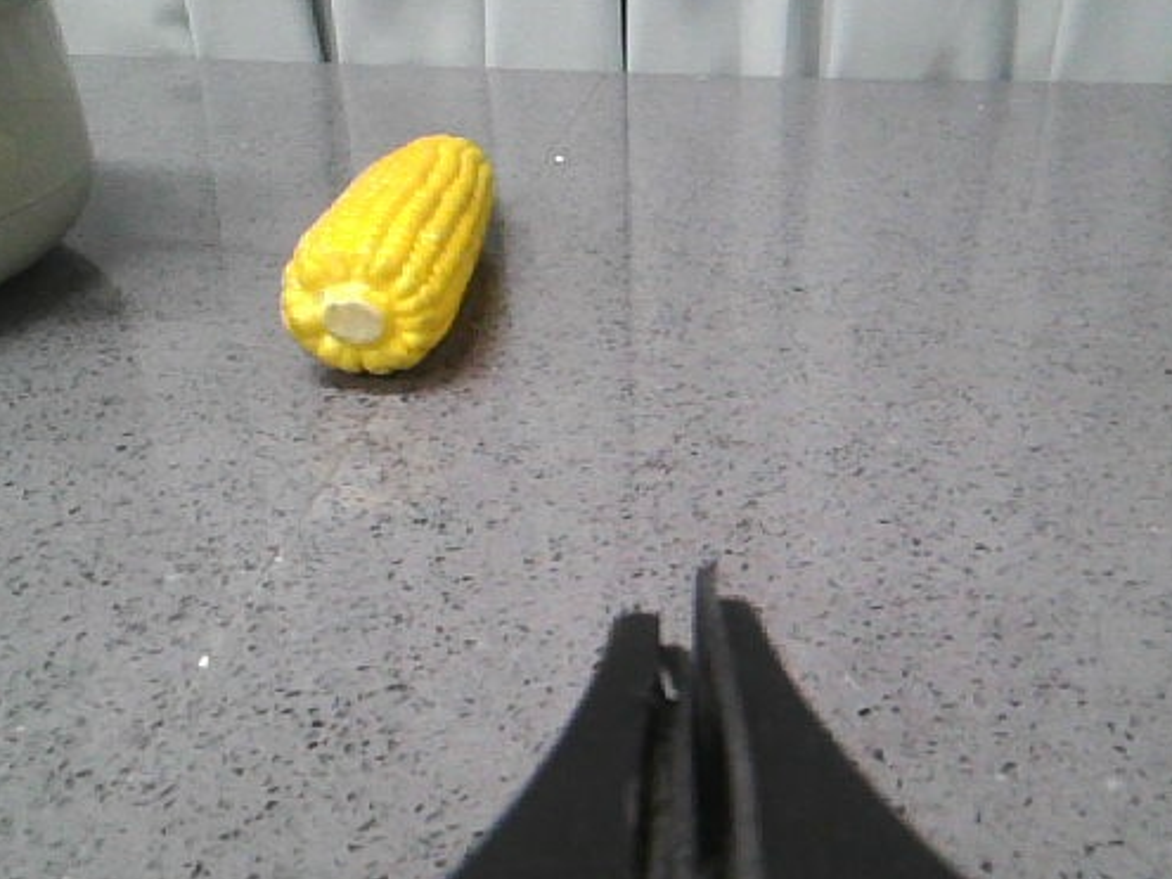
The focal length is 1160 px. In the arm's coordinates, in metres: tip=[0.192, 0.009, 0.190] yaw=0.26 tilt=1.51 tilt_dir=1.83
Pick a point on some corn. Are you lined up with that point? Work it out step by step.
Corn: pixel (380, 268)
Where the gripper would land if lowered vertically: below the picture
Gap right in the picture ~ -0.088 m
Gap up in the picture ~ 0.223 m
Picture right, in the arm's axes = (cos(yaw), sin(yaw)) = (cos(0.26), sin(0.26)) = (0.966, 0.257)
Picture up, in the arm's axes = (-sin(yaw), cos(yaw)) = (-0.257, 0.966)
Move = gap right * picture right + gap up * picture up = -0.088 * (0.966, 0.257) + 0.223 * (-0.257, 0.966) = (-0.142, 0.193) m
New position = tip + move = (0.192, 0.009) + (-0.142, 0.193) = (0.050, 0.202) m
Length of the move = sqrt((-0.142)**2 + 0.193**2) = 0.240 m
Lined up (within 0.02 m)? 0.240 >= 0.02, so no
